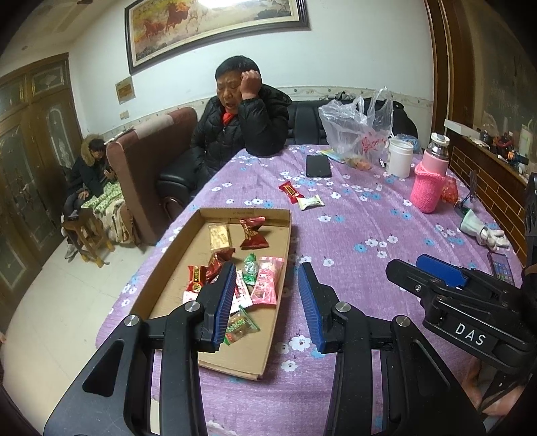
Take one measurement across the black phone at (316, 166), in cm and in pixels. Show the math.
Physical size ≈ 7.9 cm
Edge pixels: (305, 166), (330, 166)
Apparent size = 330 - 305 = 25 px
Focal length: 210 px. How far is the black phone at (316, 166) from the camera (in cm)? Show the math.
Depth = focal length · physical size / apparent size = 210 · 7.9 / 25 = 66.4 cm
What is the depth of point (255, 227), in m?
0.384
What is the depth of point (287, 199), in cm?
50.1
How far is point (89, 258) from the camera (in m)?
1.463
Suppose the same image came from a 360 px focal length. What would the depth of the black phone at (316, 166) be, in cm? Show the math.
Depth = focal length · physical size / apparent size = 360 · 7.9 / 25 = 113.8 cm
